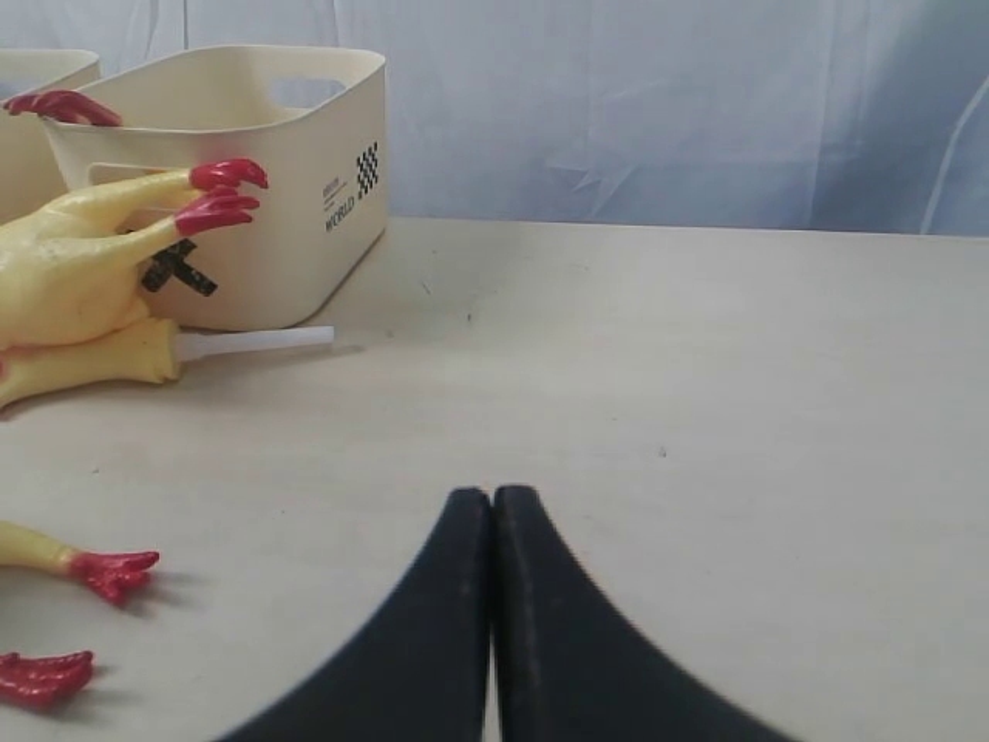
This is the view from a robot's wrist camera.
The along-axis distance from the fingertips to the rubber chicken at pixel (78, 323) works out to 314 mm.
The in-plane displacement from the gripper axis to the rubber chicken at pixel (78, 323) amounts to 232 mm to the left and 73 mm down.
